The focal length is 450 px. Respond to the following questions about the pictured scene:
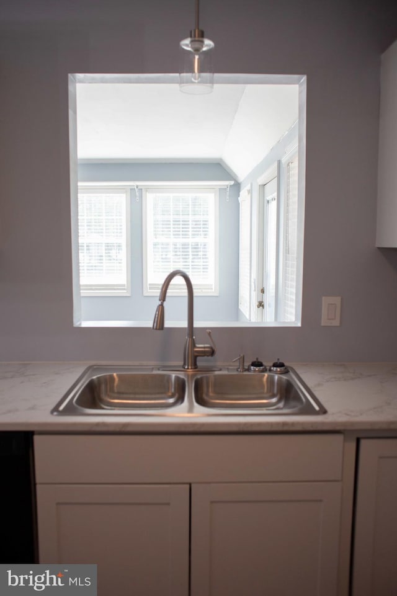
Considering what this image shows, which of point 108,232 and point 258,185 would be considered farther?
point 108,232

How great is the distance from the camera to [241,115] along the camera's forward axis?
127 inches

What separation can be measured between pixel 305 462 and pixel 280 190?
87.9 inches

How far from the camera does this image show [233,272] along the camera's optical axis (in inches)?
223

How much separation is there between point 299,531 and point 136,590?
1.70 feet

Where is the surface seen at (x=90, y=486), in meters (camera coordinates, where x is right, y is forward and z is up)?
(-0.32, 1.31, -0.55)

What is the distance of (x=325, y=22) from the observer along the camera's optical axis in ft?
5.74

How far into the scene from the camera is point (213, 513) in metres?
1.33

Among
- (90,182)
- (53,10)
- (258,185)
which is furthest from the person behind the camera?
(90,182)

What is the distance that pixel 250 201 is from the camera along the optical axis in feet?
15.0

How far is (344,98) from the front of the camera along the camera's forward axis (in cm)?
178

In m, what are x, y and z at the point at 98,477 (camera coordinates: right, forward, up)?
(-0.29, 1.31, -0.53)

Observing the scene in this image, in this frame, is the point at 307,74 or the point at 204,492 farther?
the point at 307,74

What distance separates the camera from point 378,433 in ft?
4.39

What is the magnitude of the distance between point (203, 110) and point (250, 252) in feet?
5.33

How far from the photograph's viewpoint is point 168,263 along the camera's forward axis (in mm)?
5668

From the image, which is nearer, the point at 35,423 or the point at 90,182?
the point at 35,423

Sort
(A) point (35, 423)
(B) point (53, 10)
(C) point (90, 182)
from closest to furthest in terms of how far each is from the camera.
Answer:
1. (A) point (35, 423)
2. (B) point (53, 10)
3. (C) point (90, 182)

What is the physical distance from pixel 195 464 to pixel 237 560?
324 millimetres

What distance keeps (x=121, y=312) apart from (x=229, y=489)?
14.9ft

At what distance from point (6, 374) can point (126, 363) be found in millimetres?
463

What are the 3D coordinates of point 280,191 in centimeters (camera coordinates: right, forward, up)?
(58, 317, 75)

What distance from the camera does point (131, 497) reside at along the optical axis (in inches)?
51.7
